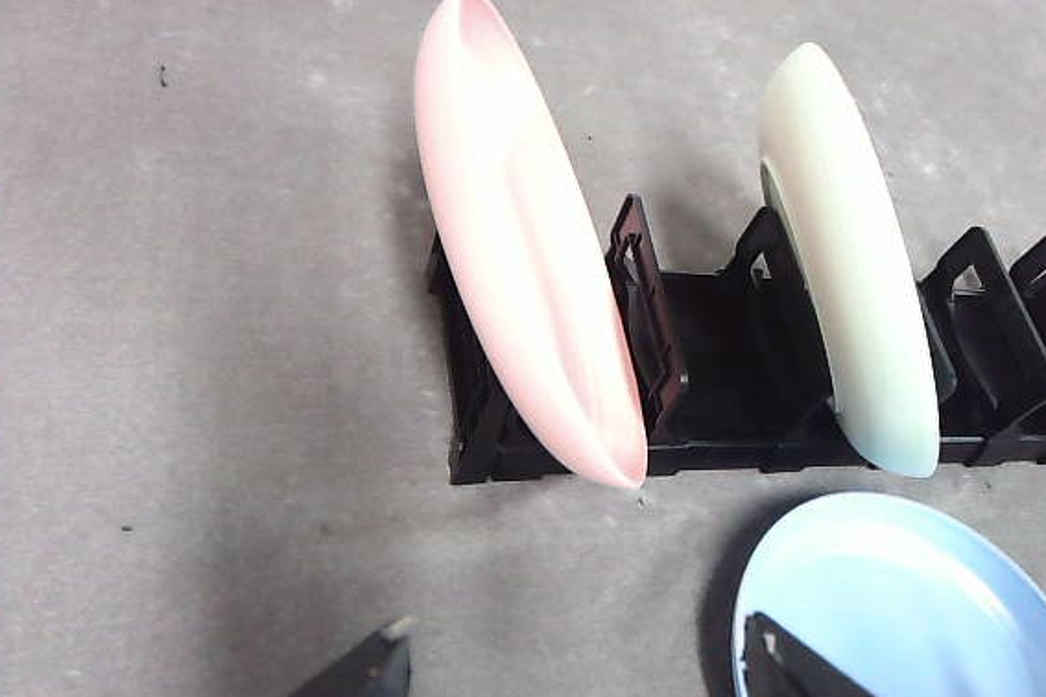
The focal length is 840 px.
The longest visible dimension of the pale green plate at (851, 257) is 7in.
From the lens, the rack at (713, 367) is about 17in away.
